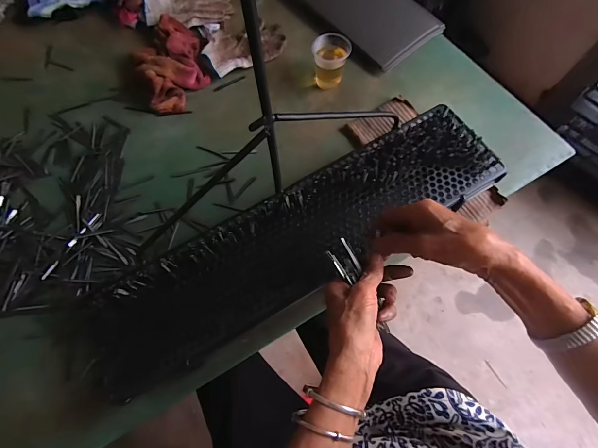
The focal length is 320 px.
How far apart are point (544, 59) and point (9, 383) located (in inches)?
71.01

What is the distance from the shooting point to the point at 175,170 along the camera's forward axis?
1.814ft

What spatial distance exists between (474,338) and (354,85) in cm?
87.7

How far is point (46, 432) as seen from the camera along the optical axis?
421 mm

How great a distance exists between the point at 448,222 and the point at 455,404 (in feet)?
0.874

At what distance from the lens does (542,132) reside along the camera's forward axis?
0.585 m

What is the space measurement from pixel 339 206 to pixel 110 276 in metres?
0.358

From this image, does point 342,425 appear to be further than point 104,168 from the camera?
No

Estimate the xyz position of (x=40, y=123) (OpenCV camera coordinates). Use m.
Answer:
(-0.483, -0.189, 0.582)

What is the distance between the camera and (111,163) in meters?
0.554

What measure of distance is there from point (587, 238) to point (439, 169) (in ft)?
3.580

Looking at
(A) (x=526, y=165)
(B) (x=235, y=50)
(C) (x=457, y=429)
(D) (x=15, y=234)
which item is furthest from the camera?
(B) (x=235, y=50)

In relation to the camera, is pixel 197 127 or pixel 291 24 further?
pixel 291 24

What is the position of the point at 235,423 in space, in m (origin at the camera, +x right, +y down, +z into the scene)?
(-0.095, 0.297, 0.471)

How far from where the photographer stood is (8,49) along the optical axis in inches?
26.28

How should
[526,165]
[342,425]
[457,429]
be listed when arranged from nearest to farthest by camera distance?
[342,425] < [457,429] < [526,165]

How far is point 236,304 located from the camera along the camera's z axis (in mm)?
412

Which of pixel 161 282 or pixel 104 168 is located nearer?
pixel 161 282

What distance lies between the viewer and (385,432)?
44.2 centimetres

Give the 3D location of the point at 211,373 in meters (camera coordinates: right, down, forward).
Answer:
(-0.123, 0.208, 0.441)

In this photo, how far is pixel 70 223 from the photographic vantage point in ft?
1.718

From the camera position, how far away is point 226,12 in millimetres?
684

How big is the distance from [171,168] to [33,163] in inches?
9.66
